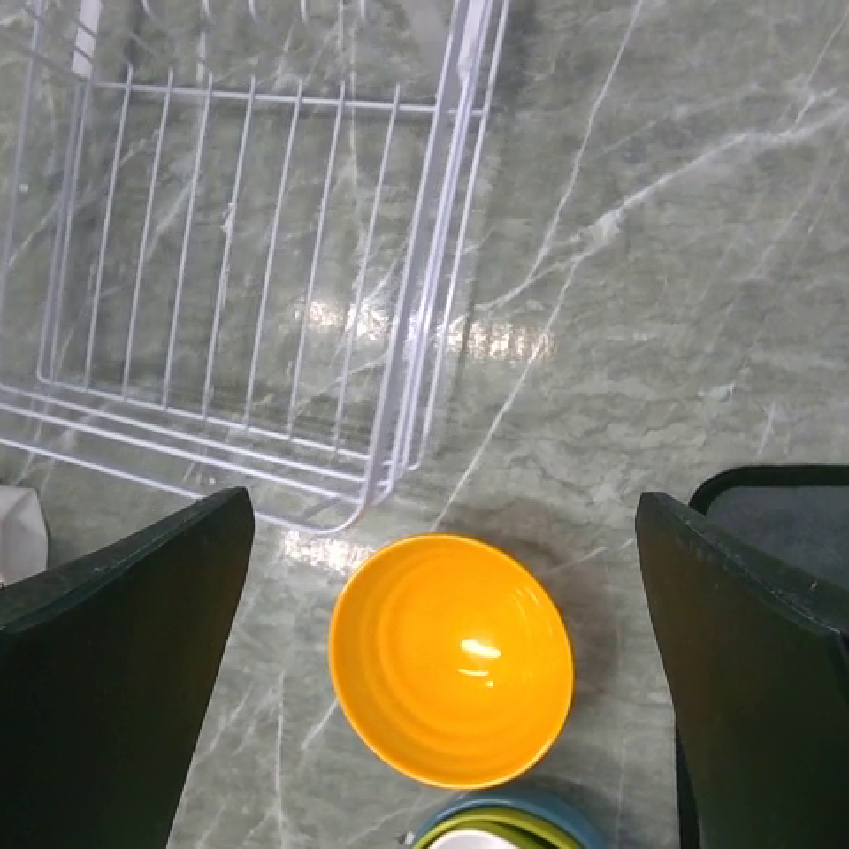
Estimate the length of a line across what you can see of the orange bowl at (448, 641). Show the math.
True size: about 12.7 cm
Edges: (359, 569), (544, 754)
Size in the image = sqrt((544 - 359)^2 + (754 - 569)^2) = 262 px
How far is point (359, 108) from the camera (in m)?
0.406
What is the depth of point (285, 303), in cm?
42.3
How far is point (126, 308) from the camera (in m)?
0.460
